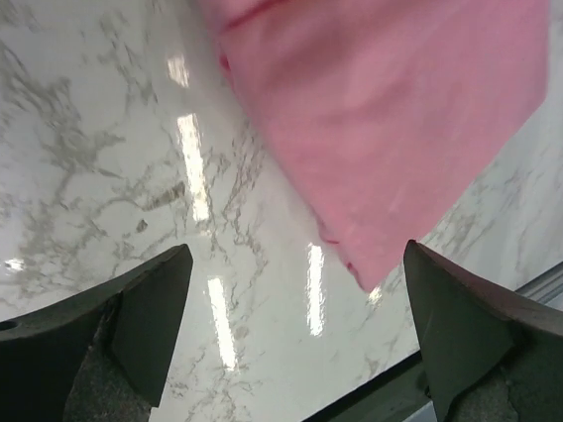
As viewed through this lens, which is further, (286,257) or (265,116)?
(286,257)

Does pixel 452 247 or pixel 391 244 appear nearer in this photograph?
pixel 391 244

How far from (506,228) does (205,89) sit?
1.340 feet

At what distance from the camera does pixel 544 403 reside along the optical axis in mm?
63

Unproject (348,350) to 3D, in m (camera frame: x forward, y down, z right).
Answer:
(0.395, 0.142, 0.068)

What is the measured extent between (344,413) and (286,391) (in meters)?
0.122

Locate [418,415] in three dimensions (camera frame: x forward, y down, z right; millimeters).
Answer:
(575, 308, 207)

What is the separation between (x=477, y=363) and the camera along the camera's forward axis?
0.285ft

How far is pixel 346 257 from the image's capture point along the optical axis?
0.256m

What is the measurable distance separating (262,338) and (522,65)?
0.292 m

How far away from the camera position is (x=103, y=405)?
0.086 metres

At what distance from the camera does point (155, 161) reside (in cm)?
21.0

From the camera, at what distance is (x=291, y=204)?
271mm

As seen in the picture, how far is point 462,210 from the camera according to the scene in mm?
388

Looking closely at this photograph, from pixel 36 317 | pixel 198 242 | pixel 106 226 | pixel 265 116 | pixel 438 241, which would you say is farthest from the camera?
pixel 438 241

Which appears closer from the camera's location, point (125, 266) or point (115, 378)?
point (115, 378)

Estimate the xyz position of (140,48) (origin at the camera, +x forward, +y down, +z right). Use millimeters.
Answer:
(182, -76, -66)

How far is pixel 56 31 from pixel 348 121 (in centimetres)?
13.8

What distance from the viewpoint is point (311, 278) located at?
1.038ft

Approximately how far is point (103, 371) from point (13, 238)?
142 mm

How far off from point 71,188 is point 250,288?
14.0 centimetres

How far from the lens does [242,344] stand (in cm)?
31.0

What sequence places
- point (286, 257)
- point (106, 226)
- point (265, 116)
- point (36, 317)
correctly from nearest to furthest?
point (36, 317) → point (265, 116) → point (106, 226) → point (286, 257)
